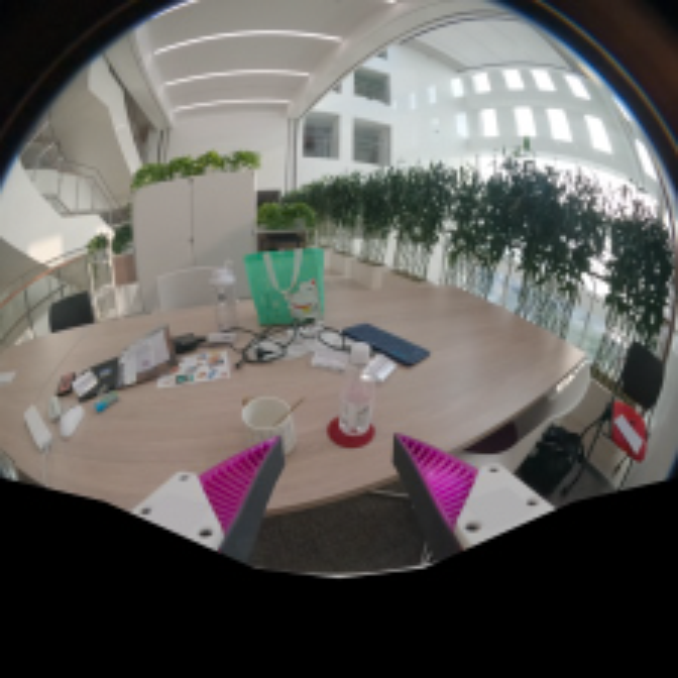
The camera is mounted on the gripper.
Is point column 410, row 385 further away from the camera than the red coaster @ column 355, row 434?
yes
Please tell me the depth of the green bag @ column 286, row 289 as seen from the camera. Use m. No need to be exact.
Depth: 0.86 m.
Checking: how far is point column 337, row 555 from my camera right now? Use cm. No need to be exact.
It's roughly 83 cm from the lens.
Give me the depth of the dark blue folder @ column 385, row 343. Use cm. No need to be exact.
I'd estimate 79 cm.
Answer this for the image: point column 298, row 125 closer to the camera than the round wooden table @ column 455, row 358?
no
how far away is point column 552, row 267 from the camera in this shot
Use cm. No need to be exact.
Somewhere near 160 cm.
